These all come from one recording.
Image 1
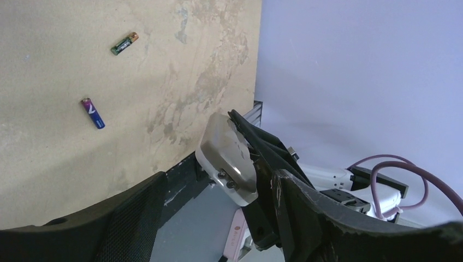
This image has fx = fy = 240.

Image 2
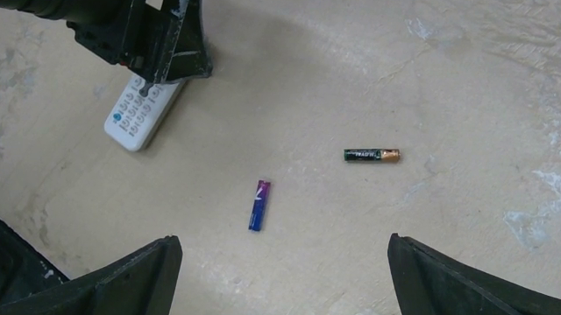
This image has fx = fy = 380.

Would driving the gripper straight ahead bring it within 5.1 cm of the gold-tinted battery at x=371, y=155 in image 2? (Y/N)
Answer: N.
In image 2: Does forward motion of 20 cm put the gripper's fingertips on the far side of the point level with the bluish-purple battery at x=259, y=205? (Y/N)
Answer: Y.
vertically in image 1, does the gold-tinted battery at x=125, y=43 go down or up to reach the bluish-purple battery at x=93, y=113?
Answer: Down.
